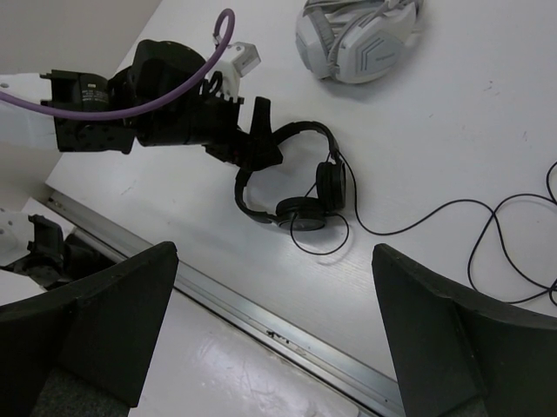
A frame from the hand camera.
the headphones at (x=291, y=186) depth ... 20.7 in
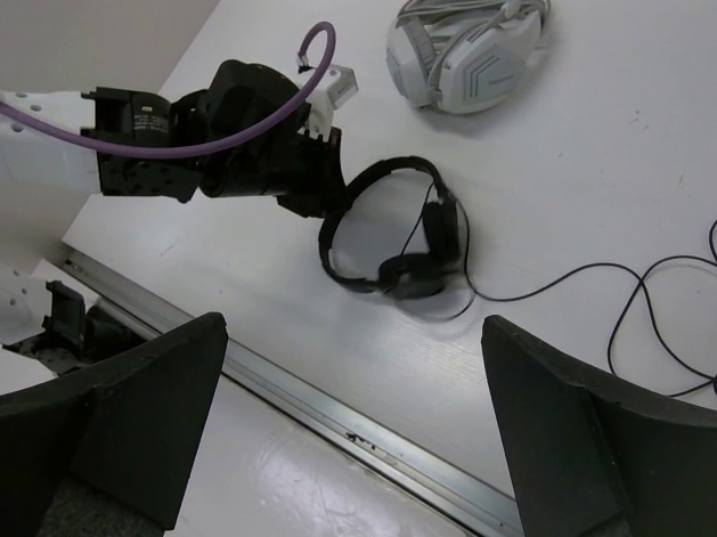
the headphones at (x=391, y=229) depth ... 21.0 in
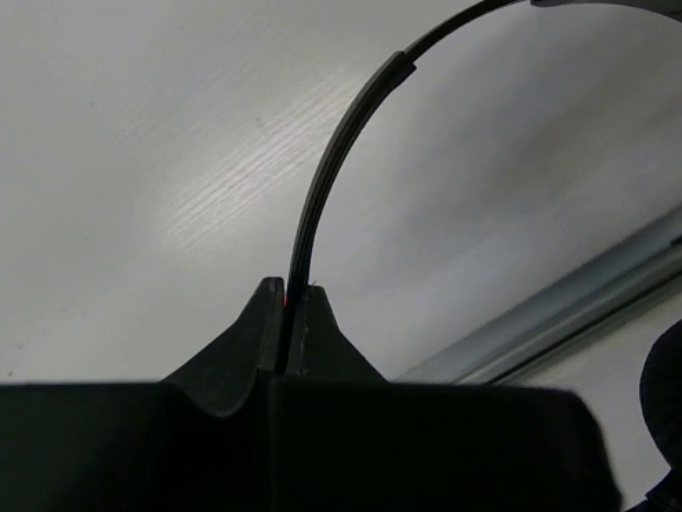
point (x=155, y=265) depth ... 14.2 in
